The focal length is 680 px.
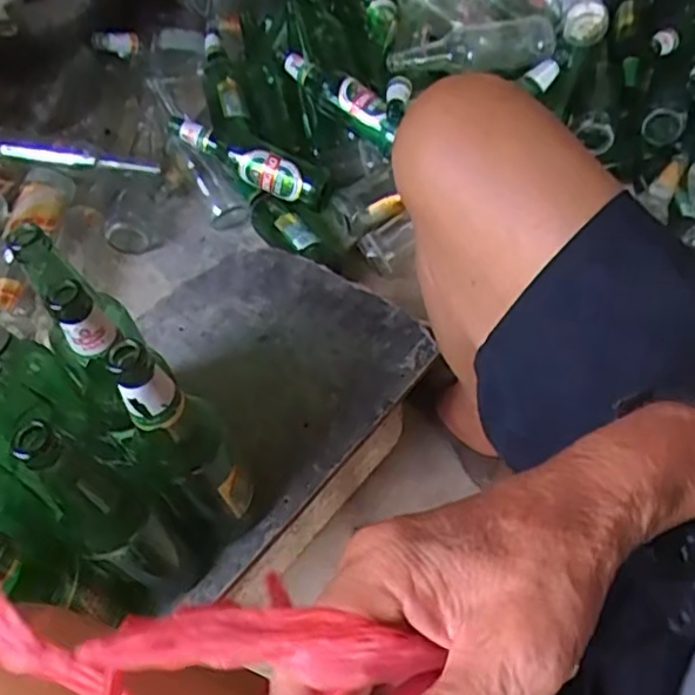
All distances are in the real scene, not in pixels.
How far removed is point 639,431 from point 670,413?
1.7 cm

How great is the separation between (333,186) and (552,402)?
0.637 meters

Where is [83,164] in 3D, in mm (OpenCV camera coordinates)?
(-410, -284, 1063)

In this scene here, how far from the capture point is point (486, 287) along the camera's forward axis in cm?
46.8

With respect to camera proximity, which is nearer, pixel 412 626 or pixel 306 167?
pixel 412 626

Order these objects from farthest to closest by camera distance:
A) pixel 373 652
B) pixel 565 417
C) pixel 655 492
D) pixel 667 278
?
pixel 565 417
pixel 667 278
pixel 655 492
pixel 373 652

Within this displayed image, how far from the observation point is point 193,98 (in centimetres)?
128.7

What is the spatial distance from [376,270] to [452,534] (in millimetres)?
832

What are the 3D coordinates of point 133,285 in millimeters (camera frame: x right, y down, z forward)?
(-331, -95, 1055)

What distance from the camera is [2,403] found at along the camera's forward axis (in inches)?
19.71

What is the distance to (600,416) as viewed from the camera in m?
0.463

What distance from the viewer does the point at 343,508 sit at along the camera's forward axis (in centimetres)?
86.1

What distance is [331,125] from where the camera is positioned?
1095 millimetres

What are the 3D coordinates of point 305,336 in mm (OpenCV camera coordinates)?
(-45, -12, 742)

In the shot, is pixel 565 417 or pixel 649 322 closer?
pixel 649 322

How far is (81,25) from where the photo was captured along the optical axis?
45.55 inches

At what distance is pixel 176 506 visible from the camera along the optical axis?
56.1 centimetres

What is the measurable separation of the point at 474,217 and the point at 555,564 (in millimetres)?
269

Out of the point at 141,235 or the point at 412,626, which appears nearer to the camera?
the point at 412,626

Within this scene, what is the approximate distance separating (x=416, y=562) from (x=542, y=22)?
1066mm

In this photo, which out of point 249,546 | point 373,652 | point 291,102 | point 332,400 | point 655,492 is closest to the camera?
point 373,652

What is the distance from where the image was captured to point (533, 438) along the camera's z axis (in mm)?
490

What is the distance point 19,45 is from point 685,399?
1300mm
